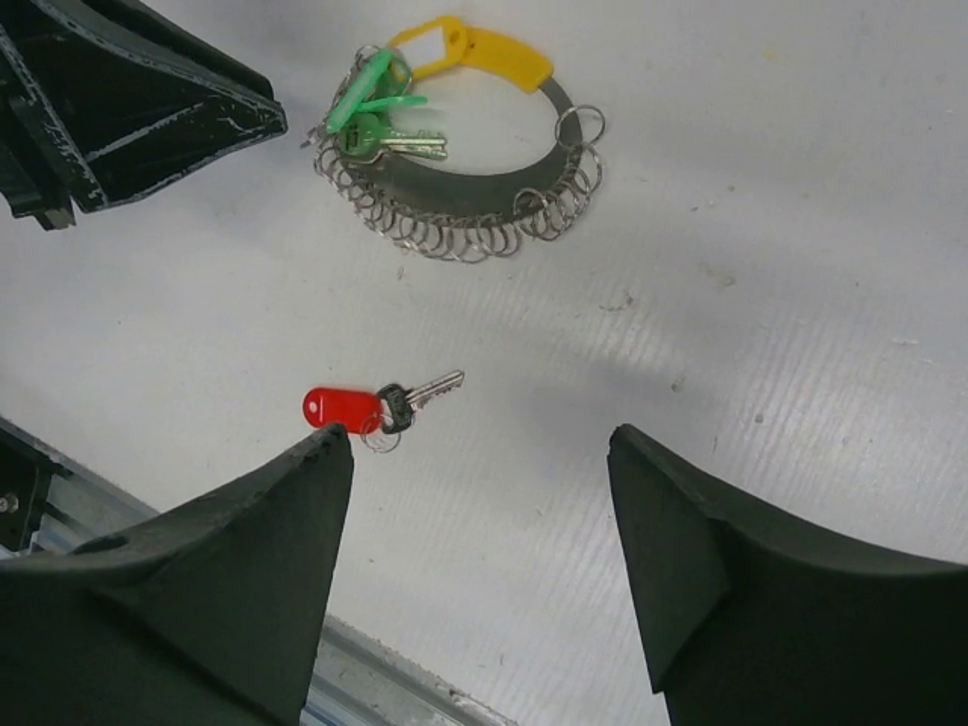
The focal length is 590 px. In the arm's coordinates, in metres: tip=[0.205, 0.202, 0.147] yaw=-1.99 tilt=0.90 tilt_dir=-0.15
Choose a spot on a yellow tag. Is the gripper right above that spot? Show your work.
Yellow tag: at (434, 46)
Going straight down, the gripper lands at: (575, 398)
Gap right in the picture ≈ -0.068 m
Gap up in the picture ≈ 0.170 m
Picture right, in the arm's axes = (cos(yaw), sin(yaw)) = (cos(-1.99), sin(-1.99)) = (-0.407, -0.913)
Picture up, in the arm's axes = (-sin(yaw), cos(yaw)) = (0.913, -0.407)
Move = gap right · picture right + gap up · picture up = -0.068 · (-0.407, -0.913) + 0.170 · (0.913, -0.407) = (0.183, -0.007) m
Goal = tip + move = (0.205, 0.202) + (0.183, -0.007) = (0.388, 0.195) m
Length of the move = √(0.183² + (-0.007)²) = 0.183 m
Lined up (within 0.02 m)? 0.183 ≥ 0.02, so no
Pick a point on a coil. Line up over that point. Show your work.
Coil: at (546, 212)
Going straight down, the gripper lands at: (575, 398)
Gap right in the picture ≈ -0.014 m
Gap up in the picture ≈ 0.087 m
Picture right, in the arm's axes = (cos(yaw), sin(yaw)) = (cos(-1.99), sin(-1.99)) = (-0.407, -0.913)
Picture up, in the arm's axes = (-sin(yaw), cos(yaw)) = (0.913, -0.407)
Move = gap right · picture right + gap up · picture up = -0.014 · (-0.407, -0.913) + 0.087 · (0.913, -0.407) = (0.085, -0.023) m
Goal = tip + move = (0.205, 0.202) + (0.085, -0.023) = (0.290, 0.179) m
Length of the move = √(0.085² + (-0.023)²) = 0.088 m
Already lined up (within 0.02 m)? 0.088 ≥ 0.02, so no
